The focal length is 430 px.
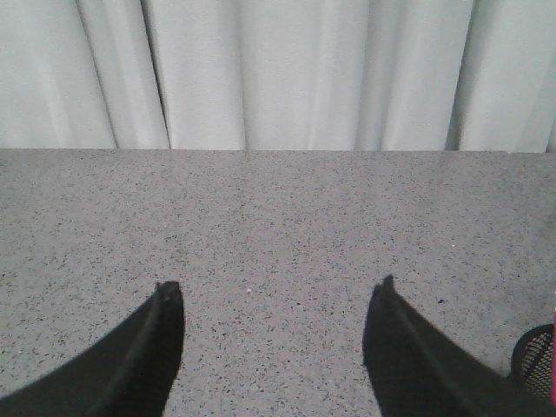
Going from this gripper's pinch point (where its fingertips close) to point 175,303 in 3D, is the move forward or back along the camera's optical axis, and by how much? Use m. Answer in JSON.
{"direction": "back", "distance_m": 0.018}

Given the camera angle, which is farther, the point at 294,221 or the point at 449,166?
the point at 449,166

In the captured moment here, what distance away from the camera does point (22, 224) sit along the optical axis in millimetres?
466

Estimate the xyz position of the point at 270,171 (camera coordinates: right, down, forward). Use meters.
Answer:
(-0.011, -0.026, 0.568)

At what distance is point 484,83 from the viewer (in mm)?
583

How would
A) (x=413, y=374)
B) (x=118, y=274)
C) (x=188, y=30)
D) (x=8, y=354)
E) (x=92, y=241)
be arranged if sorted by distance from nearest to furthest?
(x=413, y=374), (x=8, y=354), (x=118, y=274), (x=92, y=241), (x=188, y=30)

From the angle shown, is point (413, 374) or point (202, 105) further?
point (202, 105)

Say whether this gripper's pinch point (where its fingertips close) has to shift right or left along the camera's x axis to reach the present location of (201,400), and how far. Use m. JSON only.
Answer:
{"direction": "left", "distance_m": 0.057}

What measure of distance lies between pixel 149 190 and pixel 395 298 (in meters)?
0.459

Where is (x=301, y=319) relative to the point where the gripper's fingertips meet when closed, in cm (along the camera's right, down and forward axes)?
(2.0, 8.1, 26.6)

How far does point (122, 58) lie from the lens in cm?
52.0

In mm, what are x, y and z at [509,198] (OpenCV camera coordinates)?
(289, 9, 542)

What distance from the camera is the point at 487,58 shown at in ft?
1.856

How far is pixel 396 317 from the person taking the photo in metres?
0.094

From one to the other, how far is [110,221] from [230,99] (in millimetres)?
215

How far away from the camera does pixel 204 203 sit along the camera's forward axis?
507 millimetres

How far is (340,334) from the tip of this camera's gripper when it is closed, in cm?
27.6

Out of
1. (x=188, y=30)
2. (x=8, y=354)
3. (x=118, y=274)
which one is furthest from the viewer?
(x=188, y=30)

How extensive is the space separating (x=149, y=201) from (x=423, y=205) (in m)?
0.329

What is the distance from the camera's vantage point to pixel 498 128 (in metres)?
0.615

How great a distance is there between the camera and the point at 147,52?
52.0 centimetres

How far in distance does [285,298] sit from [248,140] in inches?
11.36

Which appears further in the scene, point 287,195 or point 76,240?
point 287,195

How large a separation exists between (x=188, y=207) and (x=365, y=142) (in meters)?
0.282

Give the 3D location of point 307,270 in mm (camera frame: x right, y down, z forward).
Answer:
(29, 80, 429)

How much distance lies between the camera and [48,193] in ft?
1.671

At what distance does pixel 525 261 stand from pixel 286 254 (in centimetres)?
25.0
